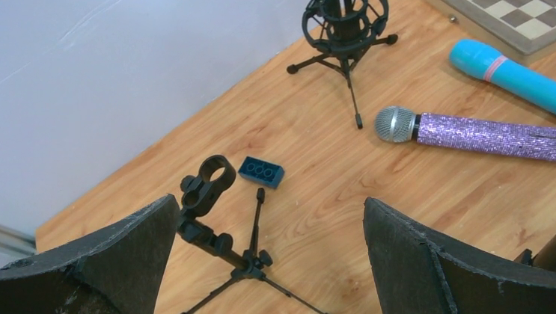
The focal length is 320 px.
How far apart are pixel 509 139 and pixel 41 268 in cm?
45.6

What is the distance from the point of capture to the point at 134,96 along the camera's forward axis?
0.548 metres

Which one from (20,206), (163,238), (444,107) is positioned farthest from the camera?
(20,206)

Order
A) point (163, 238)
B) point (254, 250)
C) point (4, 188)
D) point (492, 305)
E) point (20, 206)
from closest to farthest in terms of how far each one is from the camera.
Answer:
1. point (492, 305)
2. point (163, 238)
3. point (254, 250)
4. point (4, 188)
5. point (20, 206)

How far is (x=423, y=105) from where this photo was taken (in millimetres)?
486

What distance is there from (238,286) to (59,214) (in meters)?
0.412

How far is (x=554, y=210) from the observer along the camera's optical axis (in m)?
0.360

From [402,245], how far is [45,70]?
532 mm

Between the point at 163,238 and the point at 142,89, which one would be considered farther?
the point at 142,89

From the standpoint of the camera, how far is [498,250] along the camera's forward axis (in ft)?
1.168

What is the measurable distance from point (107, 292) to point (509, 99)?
52.9 centimetres

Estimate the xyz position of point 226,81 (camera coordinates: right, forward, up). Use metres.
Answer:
(-0.100, 0.630, 0.147)

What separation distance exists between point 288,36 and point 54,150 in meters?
0.469

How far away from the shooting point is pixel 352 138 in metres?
0.492

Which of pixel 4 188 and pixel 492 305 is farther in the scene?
pixel 4 188

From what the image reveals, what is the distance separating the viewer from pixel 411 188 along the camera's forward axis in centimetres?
42.4

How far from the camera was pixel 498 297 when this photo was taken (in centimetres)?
6.2

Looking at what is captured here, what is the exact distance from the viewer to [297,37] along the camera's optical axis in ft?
2.153

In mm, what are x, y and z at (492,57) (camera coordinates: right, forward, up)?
(293, 446, 135)

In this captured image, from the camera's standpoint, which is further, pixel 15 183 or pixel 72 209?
pixel 72 209

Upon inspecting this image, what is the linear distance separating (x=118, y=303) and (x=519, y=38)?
22.92 inches

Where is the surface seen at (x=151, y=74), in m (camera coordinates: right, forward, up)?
(-0.213, 0.542, 0.139)

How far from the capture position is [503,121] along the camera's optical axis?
434 mm
